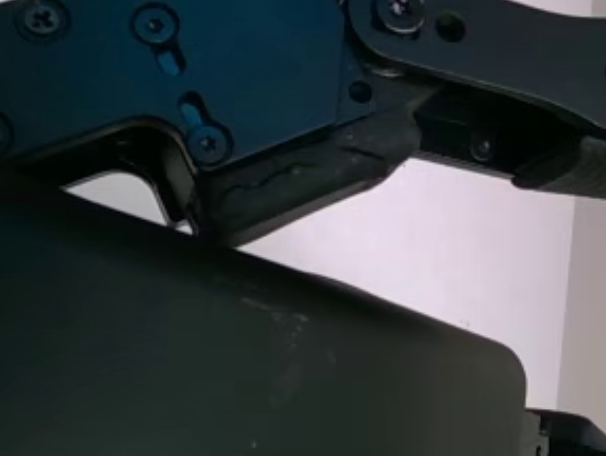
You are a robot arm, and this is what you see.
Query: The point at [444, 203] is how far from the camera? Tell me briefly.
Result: The camera sees the point at [444, 203] at a depth of 49.2 cm.
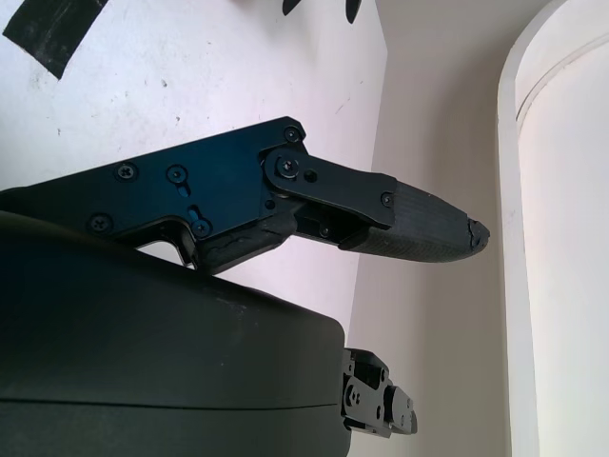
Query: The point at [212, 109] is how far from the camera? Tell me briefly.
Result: The camera sees the point at [212, 109] at a depth of 33.0 cm.
